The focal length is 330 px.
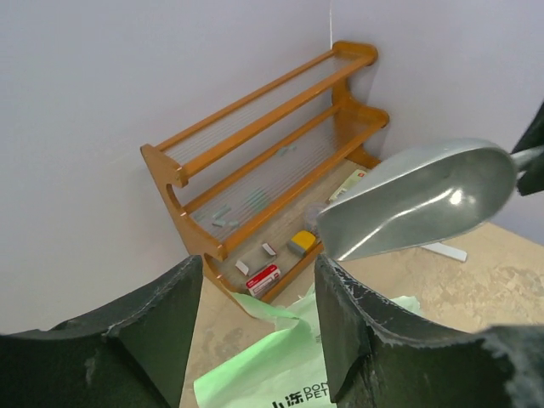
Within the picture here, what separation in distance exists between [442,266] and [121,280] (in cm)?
60.2

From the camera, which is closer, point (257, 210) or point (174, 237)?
point (257, 210)

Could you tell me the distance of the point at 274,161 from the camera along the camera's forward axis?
68.9 cm

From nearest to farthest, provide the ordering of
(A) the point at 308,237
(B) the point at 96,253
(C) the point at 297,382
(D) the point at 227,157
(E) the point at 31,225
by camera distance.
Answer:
(C) the point at 297,382 → (E) the point at 31,225 → (B) the point at 96,253 → (D) the point at 227,157 → (A) the point at 308,237

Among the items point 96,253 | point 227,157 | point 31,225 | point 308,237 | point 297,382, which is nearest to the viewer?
point 297,382

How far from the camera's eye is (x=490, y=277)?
1.965 ft

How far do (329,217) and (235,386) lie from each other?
0.162 m

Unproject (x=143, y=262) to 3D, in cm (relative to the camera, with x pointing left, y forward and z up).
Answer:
(25.2, 62.4, -10.5)

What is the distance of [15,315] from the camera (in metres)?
0.495

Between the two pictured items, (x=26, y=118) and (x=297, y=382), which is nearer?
(x=297, y=382)

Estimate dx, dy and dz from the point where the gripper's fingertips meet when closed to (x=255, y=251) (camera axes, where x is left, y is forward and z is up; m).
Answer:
(0.035, 0.545, -0.068)

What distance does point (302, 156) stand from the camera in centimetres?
69.7

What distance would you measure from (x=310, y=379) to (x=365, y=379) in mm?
249

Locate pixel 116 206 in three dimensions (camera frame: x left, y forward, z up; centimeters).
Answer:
(26.2, 53.8, 0.1)

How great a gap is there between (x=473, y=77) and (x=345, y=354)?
64.6 centimetres

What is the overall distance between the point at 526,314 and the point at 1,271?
812mm

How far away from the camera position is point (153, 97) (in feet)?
1.662

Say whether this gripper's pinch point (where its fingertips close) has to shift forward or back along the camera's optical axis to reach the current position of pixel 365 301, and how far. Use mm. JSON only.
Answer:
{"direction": "back", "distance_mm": 56}

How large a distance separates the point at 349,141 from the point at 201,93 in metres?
0.329

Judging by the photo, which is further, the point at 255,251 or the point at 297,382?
the point at 255,251

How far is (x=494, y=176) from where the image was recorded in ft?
0.750

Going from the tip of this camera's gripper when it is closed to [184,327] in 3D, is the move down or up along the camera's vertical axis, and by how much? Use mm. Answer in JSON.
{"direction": "down", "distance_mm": 18}

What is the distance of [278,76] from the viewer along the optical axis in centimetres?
66.8

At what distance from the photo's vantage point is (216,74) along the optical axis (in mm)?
566

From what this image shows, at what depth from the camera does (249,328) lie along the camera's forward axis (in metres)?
0.591

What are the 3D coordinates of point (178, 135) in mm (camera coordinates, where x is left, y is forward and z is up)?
(159, 535, 116)

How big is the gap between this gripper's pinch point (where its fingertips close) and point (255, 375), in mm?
168
